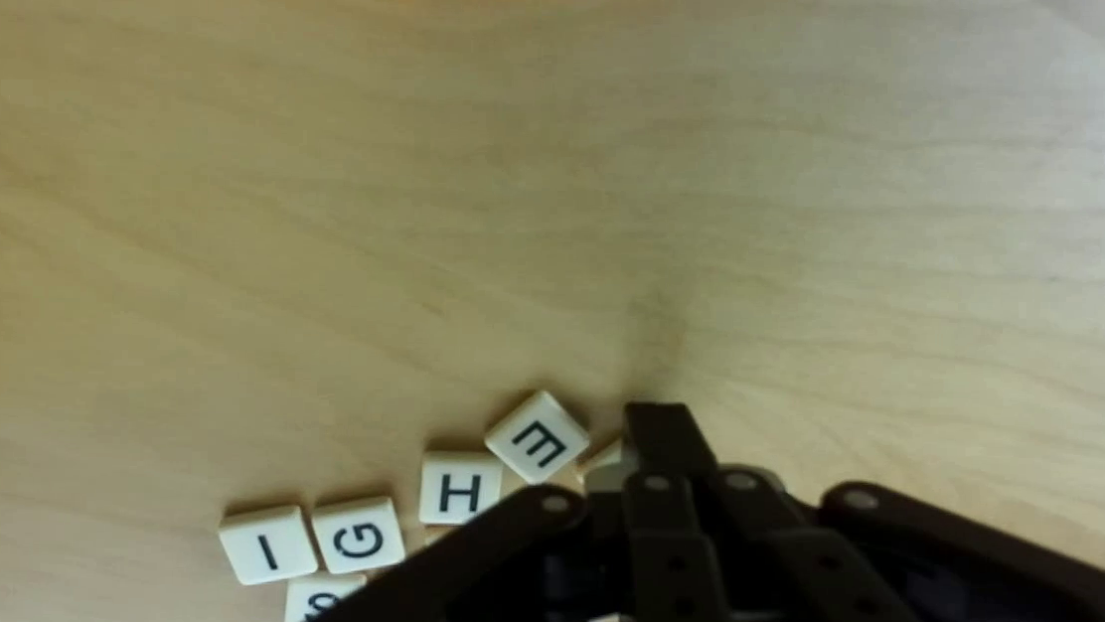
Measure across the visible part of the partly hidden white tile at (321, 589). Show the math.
Actual size ≈ 1.8 cm
Endpoints: (285, 608), (353, 574)
Size in the image = √((353 - 285)² + (608 - 574)²) = 76 px
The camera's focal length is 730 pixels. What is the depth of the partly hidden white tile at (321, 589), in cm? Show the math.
Depth = focal length × actual size / size in the image = 730 × 1.8 / 76 = 17.3 cm
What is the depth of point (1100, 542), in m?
0.221
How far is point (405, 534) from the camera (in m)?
0.182
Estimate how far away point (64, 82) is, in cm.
12.5
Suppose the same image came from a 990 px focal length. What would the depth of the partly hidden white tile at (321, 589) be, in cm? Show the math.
Depth = focal length × actual size / size in the image = 990 × 1.8 / 76 = 23.4 cm
